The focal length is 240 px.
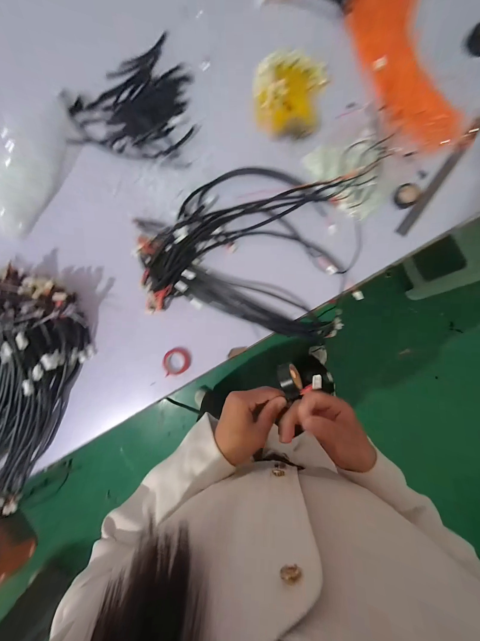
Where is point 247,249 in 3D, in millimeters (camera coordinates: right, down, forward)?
(18, -165, 561)

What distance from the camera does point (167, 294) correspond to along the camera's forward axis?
537 mm

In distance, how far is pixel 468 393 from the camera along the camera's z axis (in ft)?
5.420

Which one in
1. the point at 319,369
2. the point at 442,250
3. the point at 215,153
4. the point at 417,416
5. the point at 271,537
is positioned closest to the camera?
the point at 271,537

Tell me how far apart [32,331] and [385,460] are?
0.656 metres

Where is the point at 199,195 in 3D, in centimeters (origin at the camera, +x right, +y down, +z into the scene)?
(-9.5, -29.0, 56.0)

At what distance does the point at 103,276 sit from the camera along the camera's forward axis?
580 mm

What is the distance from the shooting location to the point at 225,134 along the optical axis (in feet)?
1.894

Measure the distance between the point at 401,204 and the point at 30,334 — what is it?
33.21 inches

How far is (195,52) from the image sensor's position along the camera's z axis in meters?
0.579

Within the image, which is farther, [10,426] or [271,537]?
[10,426]

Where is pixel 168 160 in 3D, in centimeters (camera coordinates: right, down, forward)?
(-17.1, -38.2, 57.4)

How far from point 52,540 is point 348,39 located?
8.509 feet

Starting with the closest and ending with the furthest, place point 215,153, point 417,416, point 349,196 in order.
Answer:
1. point 349,196
2. point 215,153
3. point 417,416

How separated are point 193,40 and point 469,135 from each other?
66.3 cm

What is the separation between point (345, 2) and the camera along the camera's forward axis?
546 millimetres

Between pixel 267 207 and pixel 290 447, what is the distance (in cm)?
50.2

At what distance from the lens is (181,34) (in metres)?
0.579

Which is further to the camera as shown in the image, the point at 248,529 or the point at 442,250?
the point at 442,250

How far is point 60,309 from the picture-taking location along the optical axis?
0.504m

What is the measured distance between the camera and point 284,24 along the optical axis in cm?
56.6

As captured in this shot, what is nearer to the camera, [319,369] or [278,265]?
[278,265]

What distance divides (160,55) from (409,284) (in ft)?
4.325
